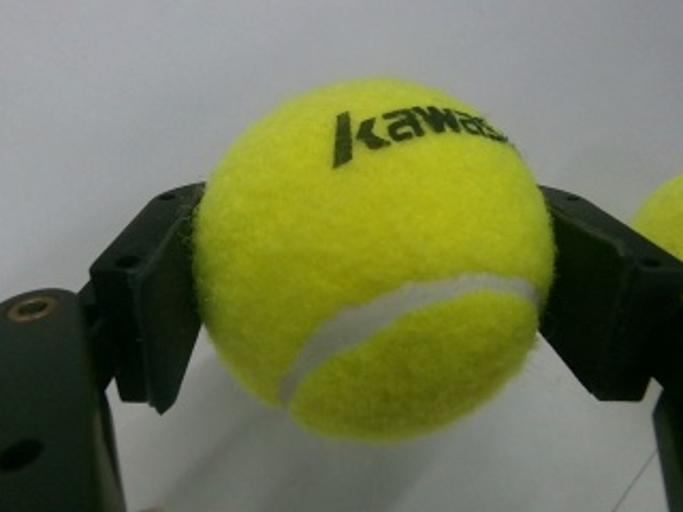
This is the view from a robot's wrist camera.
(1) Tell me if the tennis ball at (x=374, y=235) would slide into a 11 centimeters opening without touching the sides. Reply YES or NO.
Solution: YES
